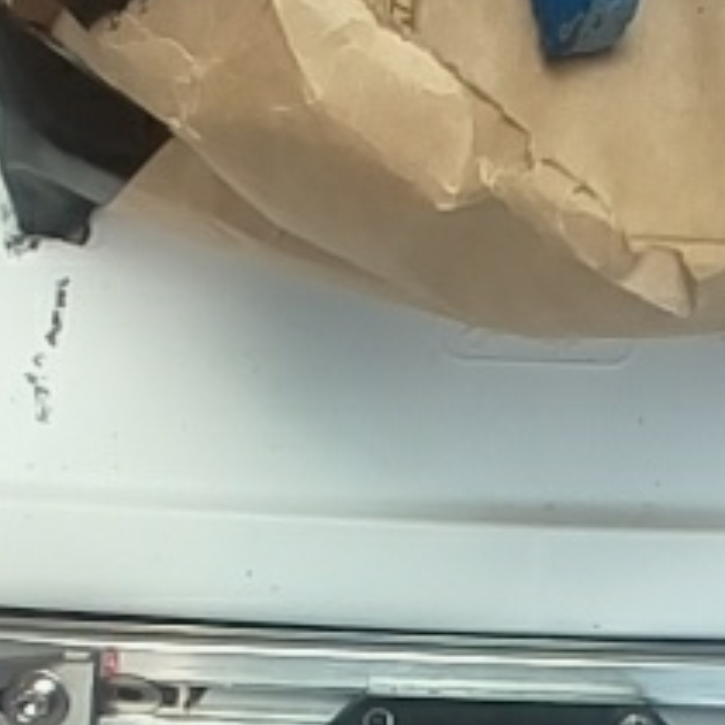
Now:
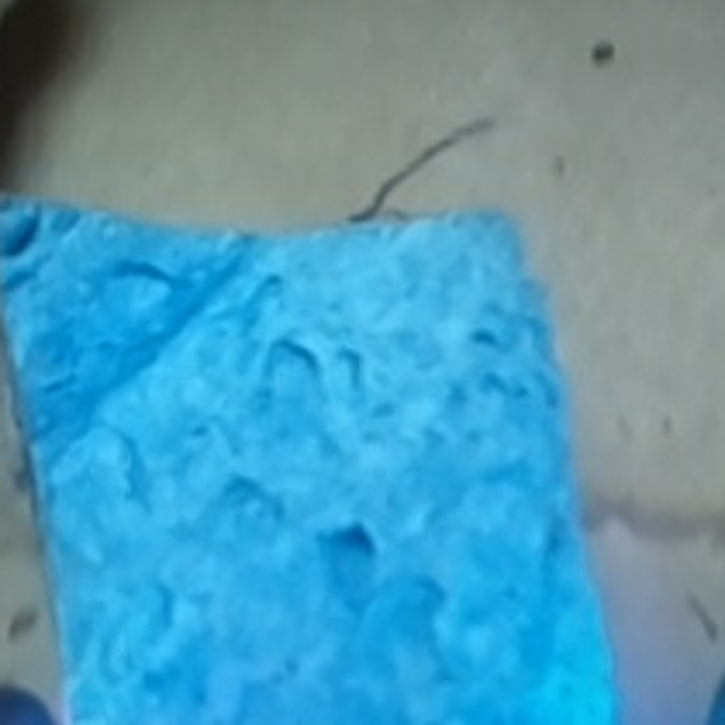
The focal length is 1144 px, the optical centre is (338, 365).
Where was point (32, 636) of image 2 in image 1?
out of view
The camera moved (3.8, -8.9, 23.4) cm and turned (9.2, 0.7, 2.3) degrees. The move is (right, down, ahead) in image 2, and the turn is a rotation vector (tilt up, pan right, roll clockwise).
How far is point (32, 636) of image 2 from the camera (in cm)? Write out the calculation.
Match in image 1: out of view, so can't triangulate
Depth by eye ≈ 7.0 cm
